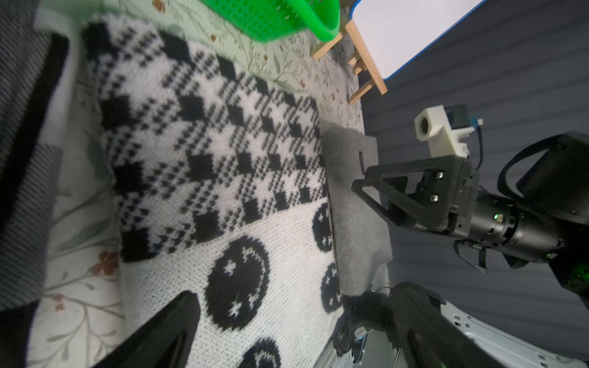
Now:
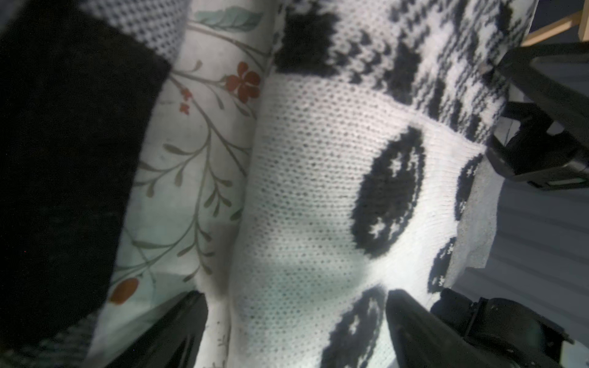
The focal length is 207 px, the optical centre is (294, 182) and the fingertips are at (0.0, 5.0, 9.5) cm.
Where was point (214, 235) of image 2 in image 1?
out of view
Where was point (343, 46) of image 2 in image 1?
[156, 240]
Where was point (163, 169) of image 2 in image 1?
[50, 356]
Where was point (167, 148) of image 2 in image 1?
[49, 340]
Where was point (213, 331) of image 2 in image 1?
out of view
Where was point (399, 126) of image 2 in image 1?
[219, 249]
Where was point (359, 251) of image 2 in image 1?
[227, 331]
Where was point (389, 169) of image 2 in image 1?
[225, 273]
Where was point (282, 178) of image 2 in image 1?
[144, 321]
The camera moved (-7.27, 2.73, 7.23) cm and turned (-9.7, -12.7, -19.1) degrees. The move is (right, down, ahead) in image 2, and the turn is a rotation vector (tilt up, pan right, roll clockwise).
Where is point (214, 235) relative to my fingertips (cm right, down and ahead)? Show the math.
Same point in image 1: out of view, so can't triangulate
Depth ~ 9.7 cm
Right of the camera ~ -3.7 cm
Down from the camera ~ 2.3 cm
From the fingertips = (right, down, depth) - fingertips = (-3.7, 2.3, 9.7) - (0.0, 5.0, 9.5) = (-3.7, -2.7, 0.2) cm
Would the fingertips close on that exact spot? no
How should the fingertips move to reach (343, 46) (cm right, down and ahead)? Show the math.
Same point in image 1: (156, 240)
Lens distortion: small
With the camera's turn undone = (156, 240) rotated by (9.7, 12.7, 19.1) degrees = (211, 165)
Disparity in x = 211 - 343 = -132 px
Pixels from centre = 211 - 294 = -83 px
Depth = (focal length * move right - pixels from centre * move ahead) / disparity = (207 * (-7.27) - (-83) * 7.23) / (-132) = (-1504.89 - (-600.09)) / (-132) = -904.8 / (-132) = 6.9 cm
Right of the camera ~ 1.6 cm
Down from the camera ~ -4.2 cm
From the fingertips = (right, down, depth) - fingertips = (1.6, -4.2, 6.9) - (0.0, 5.0, 9.5) = (1.6, -9.2, -2.6) cm
Would the fingertips close on that exact spot? no
